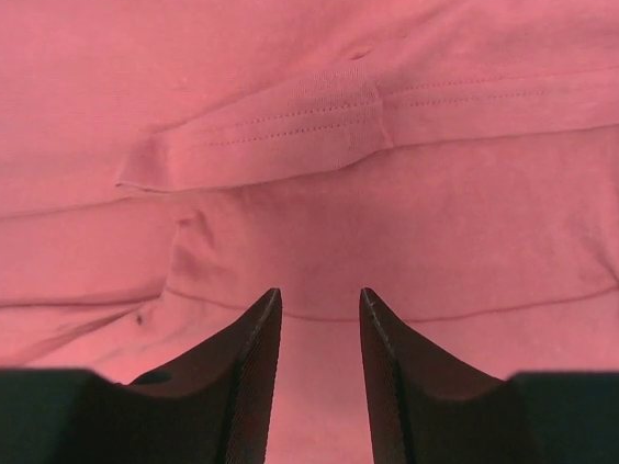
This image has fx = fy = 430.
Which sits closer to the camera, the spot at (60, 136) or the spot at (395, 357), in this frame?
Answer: The spot at (395, 357).
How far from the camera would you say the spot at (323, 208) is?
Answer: 18.4 cm.
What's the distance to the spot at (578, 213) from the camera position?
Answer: 16.7 cm.
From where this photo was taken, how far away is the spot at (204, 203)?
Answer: 19.3 cm.
